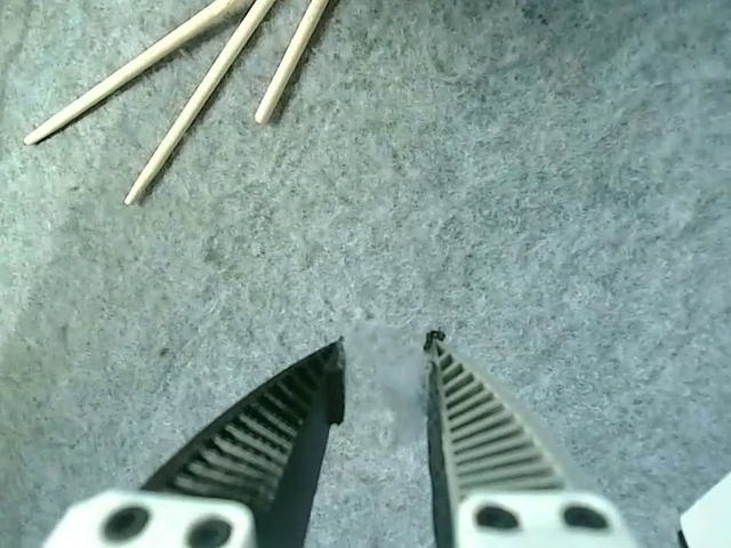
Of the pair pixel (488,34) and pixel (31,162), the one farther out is pixel (31,162).
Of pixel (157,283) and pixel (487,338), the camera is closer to pixel (487,338).
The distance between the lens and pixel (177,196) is 24 cm.
